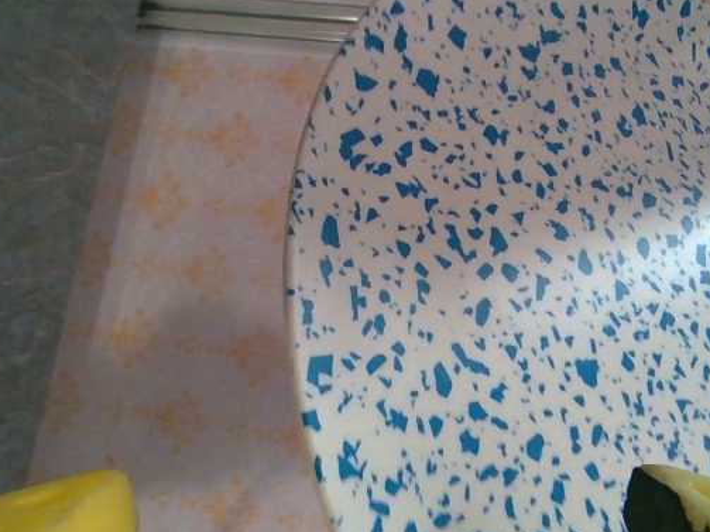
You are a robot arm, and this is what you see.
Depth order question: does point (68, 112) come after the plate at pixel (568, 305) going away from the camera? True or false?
True
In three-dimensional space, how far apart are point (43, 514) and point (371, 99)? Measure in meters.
0.092
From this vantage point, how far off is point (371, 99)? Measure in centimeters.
11.6
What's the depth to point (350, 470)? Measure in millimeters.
92
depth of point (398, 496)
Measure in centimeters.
9.7
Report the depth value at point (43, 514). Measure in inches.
3.0
